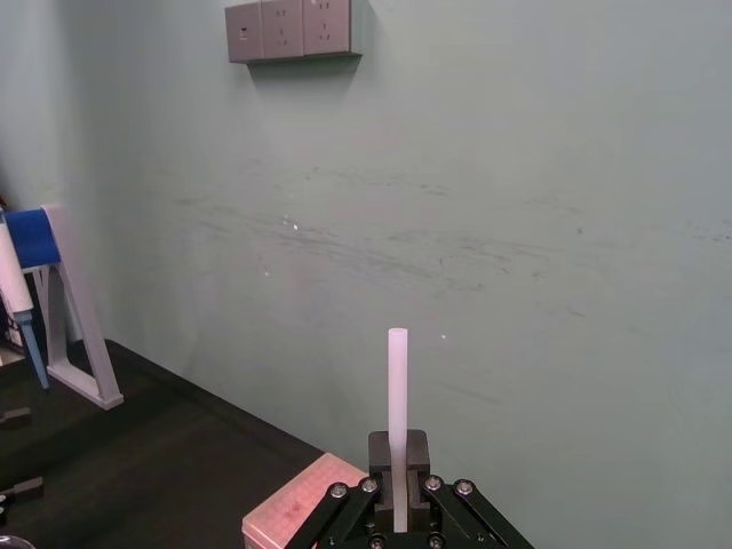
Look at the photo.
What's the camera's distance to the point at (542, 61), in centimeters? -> 55.9 centimeters
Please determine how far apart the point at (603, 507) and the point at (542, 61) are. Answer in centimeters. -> 63.5 centimeters
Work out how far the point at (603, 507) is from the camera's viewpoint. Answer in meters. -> 0.664 meters
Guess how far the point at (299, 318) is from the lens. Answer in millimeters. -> 918 millimeters
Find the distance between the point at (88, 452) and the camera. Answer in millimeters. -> 540 millimeters
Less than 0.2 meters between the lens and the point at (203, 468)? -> no
